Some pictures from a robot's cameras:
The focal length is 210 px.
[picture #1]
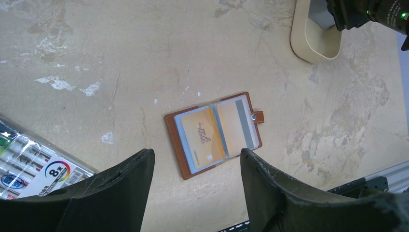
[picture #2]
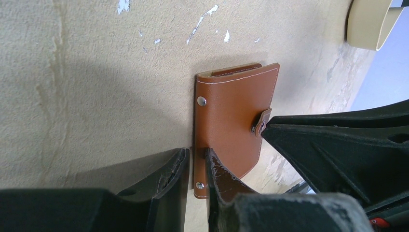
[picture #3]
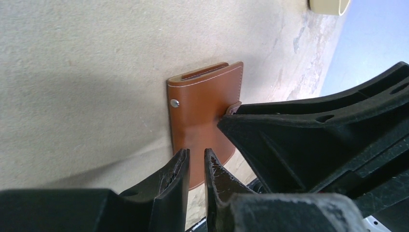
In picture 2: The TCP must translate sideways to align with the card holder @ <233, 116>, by 2.8 cm to the right.
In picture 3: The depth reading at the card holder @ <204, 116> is 16.5 cm.
